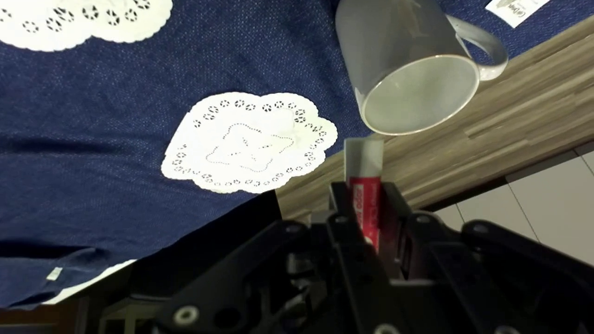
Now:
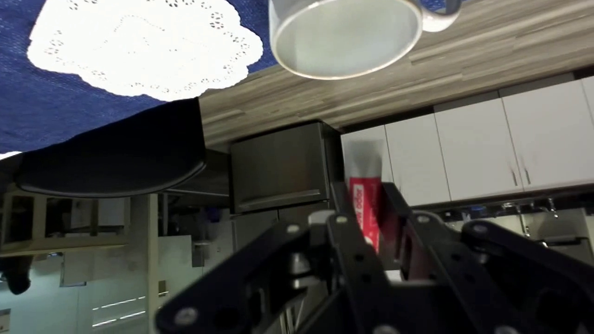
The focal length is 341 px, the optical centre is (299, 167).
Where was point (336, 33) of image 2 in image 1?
[407, 96]
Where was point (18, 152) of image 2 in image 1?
[134, 260]
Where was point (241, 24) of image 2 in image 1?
[319, 115]
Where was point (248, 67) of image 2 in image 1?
[326, 151]
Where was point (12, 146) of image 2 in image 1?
[131, 254]
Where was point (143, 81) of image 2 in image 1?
[240, 178]
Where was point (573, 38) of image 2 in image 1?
out of view
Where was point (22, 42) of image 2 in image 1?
[158, 158]
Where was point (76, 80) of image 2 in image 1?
[190, 185]
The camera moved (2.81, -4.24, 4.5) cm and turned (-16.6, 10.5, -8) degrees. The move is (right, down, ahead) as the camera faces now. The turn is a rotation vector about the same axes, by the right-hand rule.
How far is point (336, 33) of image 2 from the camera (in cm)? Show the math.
In image 1: (407, 96)
Lens distortion: small
Corrected for the turn = (407, 96) rotated by (16.6, -10.5, 8) degrees = (365, 2)
Parallax in y = 2 − 33 = -31 px
Pixels from centre = 2 − 167 = -165 px
Depth = (focal length × move down − pixels from centre × move ahead) / parallax = (341 × (-4.24) − (-165) × 4.5) / (-31) = (-1445.84 − (-742.5)) / (-31) = -703.34 / (-31) = 22.7 cm
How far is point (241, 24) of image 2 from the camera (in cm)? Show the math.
In image 1: (319, 115)
Lens distortion: small
Corrected for the turn = (319, 115) rotated by (16.6, -10.5, 8) degrees = (270, 5)
Parallax in x = 270 − 241 = 29 px
Pixels from centre = 270 − 299 = -29 px
Depth = (focal length × move right − pixels from centre × move ahead) / parallax = (341 × 2.81 − (-29) × 4.5) / 29 = (958.21 − (-130.5)) / 29 = 1088.71 / 29 = 37.5 cm
